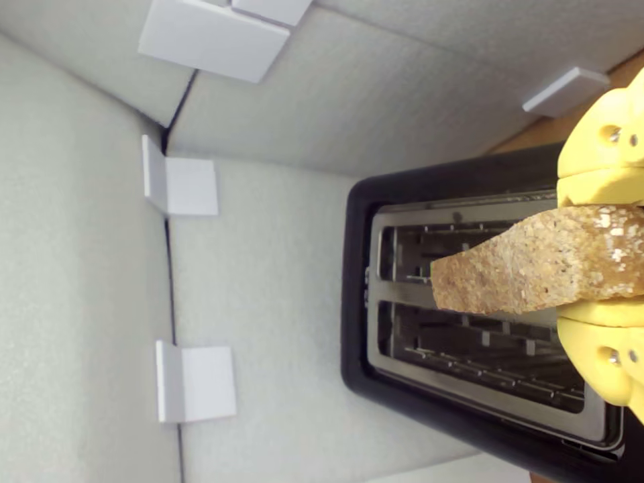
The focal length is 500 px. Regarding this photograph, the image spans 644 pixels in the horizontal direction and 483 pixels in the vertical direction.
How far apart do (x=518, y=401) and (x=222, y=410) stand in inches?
11.73

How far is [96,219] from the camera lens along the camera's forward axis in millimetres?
450

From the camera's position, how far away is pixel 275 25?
459mm

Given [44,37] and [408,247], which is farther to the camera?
[408,247]

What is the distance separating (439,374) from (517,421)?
0.076 metres

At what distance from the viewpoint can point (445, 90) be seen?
59.9 cm

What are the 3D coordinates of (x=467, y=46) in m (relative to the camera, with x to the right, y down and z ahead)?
(0.149, -0.201, 0.532)

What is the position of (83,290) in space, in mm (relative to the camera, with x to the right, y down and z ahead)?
(-199, 40, 405)

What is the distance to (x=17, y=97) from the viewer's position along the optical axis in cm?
40.9

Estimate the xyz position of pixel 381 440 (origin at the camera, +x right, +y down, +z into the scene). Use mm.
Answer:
(72, 241, 605)

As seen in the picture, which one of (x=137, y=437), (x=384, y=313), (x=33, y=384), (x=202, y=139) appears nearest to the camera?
(x=33, y=384)

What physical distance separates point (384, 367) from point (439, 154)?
0.363m

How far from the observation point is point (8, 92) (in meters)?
0.401

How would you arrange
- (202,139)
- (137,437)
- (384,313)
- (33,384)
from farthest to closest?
(202,139) → (384,313) → (137,437) → (33,384)

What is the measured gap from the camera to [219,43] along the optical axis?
47.1cm

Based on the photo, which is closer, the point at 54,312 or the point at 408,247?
the point at 54,312

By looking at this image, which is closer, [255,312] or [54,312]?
[54,312]

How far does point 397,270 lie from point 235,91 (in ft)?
0.865

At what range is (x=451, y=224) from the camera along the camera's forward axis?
1.466ft

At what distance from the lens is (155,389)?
46.0 cm

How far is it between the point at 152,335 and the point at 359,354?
0.218 m

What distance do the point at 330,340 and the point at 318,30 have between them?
35.8 centimetres

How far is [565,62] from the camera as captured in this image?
1.891 ft
